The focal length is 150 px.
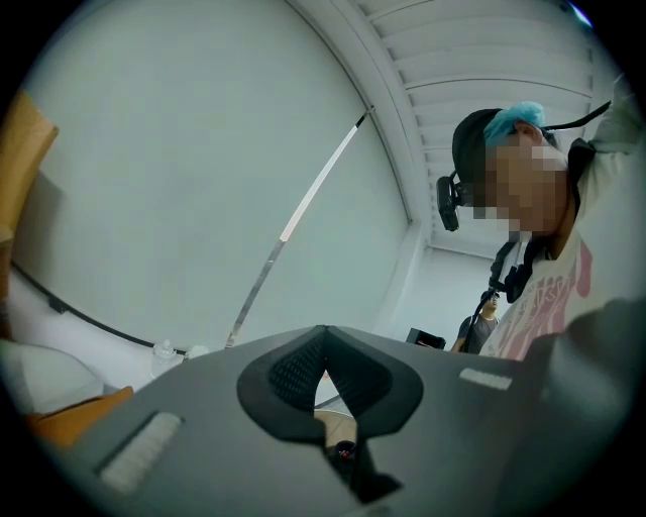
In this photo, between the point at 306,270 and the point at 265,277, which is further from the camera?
the point at 306,270

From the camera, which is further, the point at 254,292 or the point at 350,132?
the point at 350,132

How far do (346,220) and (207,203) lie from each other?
0.843 metres

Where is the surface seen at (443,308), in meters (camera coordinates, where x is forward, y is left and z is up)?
(2.308, -2.195, -0.981)

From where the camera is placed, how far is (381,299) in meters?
1.913

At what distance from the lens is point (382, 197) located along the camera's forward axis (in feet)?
4.630

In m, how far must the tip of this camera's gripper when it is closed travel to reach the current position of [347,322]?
1.399

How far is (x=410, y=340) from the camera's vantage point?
1897 mm

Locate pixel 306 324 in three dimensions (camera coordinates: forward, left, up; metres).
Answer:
(0.961, 0.121, -0.463)

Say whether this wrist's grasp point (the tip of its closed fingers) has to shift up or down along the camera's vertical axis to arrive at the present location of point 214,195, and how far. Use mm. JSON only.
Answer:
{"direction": "up", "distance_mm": 275}

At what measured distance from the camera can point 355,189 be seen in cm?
107.5

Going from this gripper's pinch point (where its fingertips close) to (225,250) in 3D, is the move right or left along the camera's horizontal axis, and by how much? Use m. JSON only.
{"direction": "left", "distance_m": 0.399}

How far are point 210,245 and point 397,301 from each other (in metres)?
2.071

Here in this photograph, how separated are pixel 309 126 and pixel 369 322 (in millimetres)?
2018

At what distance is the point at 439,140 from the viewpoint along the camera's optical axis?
1.177 metres

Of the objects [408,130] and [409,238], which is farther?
[409,238]

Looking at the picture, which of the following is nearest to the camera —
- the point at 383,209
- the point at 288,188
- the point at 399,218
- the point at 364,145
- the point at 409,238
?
the point at 288,188

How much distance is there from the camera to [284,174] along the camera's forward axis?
2.145ft

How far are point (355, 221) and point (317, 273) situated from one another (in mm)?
510

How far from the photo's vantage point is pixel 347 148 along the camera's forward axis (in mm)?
926

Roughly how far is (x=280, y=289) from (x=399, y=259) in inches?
74.06

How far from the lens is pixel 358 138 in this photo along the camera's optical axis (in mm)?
993

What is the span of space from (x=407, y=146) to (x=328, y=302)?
1693 millimetres

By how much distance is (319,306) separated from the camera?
40.20 inches

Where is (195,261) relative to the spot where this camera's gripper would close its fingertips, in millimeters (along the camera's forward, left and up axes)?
(353, 483, 33)

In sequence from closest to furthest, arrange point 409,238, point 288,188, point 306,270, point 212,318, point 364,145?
point 212,318, point 288,188, point 306,270, point 364,145, point 409,238

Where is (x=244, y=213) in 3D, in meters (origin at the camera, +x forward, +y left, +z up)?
(0.568, 0.324, 0.171)
